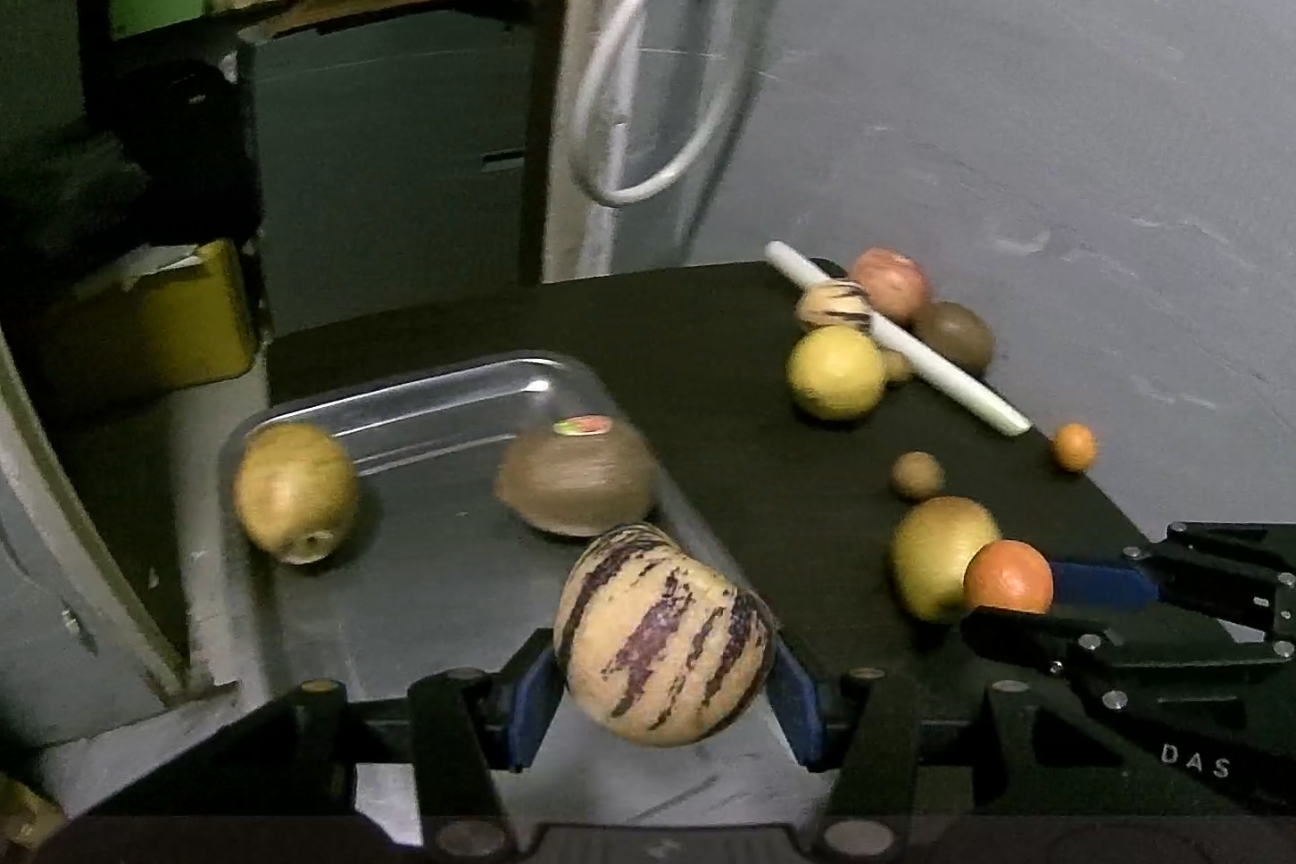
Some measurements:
Can you tell me if the brown round fruit at (577, 477) is narrow enough for a gripper that opens to 10 centimetres? Answer yes or no. Answer: yes
In the frame, which way do you look from the brown round fruit at (577, 477) to find the striped melon: down or up? Answer: down
Which way must the yellow-green fruit at (296, 491) move to reach the brown round fruit at (577, 477), left or right? Answer: right
If the robot picked up the striped melon, would it need to carry it left or right to reach the metal tray at (409, 607)? Answer: left
